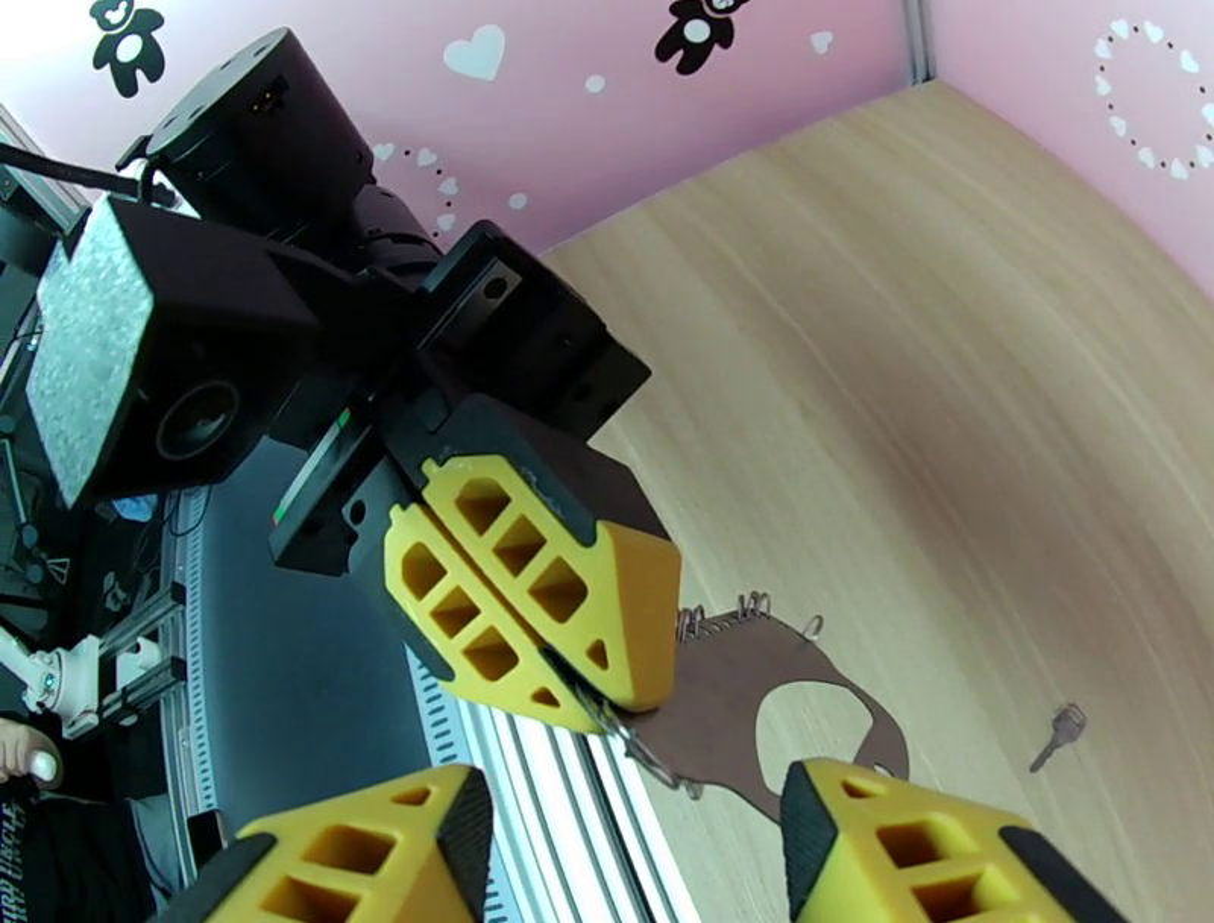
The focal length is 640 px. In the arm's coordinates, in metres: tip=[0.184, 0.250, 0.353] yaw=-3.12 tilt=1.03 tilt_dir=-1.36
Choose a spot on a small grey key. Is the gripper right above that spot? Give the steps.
Small grey key: at (1069, 723)
Where the gripper would land: (672, 796)
Offset right in the image ≈ 0.204 m
Offset up in the image ≈ 0.016 m
Image right, in the arm's axes = (cos(yaw), sin(yaw)) = (cos(-3.12), sin(-3.12)) = (-1.000, -0.022)
Image up, in the arm's axes = (-sin(yaw), cos(yaw)) = (0.022, -1.000)
Move = offset right · image right + offset up · image up = 0.204 · (-1.000, -0.022) + 0.016 · (0.022, -1.000) = (-0.204, -0.020) m
Target = tip + move = (0.184, 0.250) + (-0.204, -0.020) = (-0.020, 0.230) m
Length of the move = √((-0.204)² + (-0.020)²) = 0.205 m
Lined up (within 0.02 m)? 0.205 ≥ 0.02, so no
